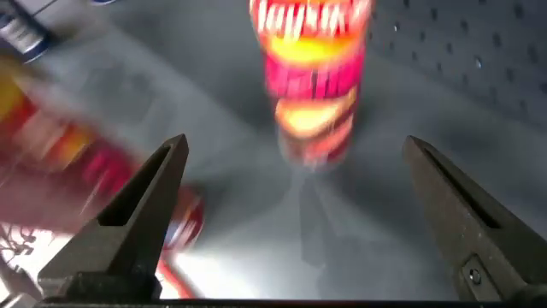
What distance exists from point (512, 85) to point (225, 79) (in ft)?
0.880

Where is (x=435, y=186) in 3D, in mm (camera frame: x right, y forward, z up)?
(58, 100, -11)

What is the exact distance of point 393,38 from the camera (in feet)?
0.907

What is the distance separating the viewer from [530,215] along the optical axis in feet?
0.714

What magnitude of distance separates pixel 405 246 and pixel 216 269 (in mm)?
151

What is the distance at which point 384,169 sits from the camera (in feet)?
0.806

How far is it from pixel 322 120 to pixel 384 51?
17.5 cm

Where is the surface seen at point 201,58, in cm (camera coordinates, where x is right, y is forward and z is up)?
(-8.4, 33.5, 11.6)

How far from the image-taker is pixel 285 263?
22.4cm

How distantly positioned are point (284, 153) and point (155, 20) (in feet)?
0.883

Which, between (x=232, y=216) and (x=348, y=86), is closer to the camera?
(x=348, y=86)

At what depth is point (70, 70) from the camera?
35.8 centimetres

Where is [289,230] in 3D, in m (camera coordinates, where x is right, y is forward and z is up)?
(0.015, 0.234, -0.062)

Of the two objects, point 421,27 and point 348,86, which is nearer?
point 348,86

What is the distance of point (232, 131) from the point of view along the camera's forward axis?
0.285 metres

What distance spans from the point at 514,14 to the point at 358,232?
0.194 meters

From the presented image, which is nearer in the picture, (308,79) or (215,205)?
(308,79)

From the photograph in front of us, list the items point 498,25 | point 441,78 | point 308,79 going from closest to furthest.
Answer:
1. point 308,79
2. point 498,25
3. point 441,78

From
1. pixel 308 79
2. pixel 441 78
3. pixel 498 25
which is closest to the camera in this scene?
pixel 308 79

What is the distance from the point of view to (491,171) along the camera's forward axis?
0.769 feet

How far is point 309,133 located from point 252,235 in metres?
0.105

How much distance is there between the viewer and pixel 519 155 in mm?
237

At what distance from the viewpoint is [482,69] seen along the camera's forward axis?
0.795 feet
